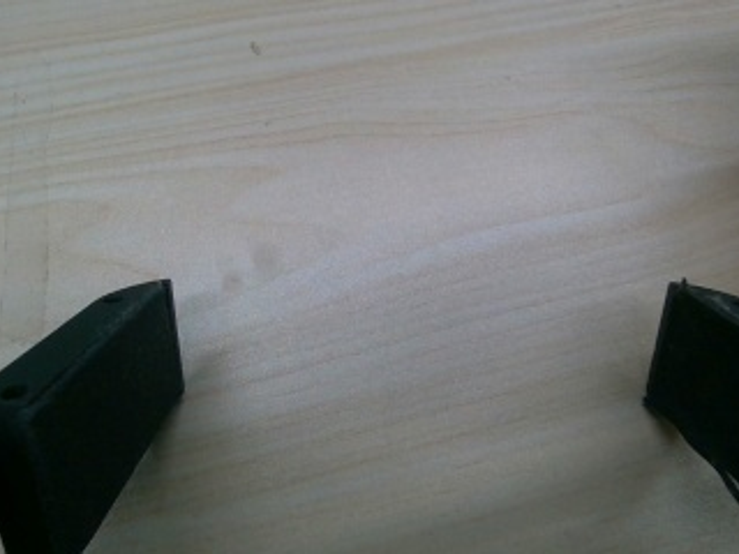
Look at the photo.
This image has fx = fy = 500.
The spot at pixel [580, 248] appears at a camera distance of 11.1 cm.
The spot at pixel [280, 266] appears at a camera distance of 11.1 cm.
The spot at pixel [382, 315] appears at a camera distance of 10.5 cm.
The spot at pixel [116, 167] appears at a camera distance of 12.3 cm.
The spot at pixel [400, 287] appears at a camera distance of 10.8 cm.
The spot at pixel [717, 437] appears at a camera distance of 7.5 cm.
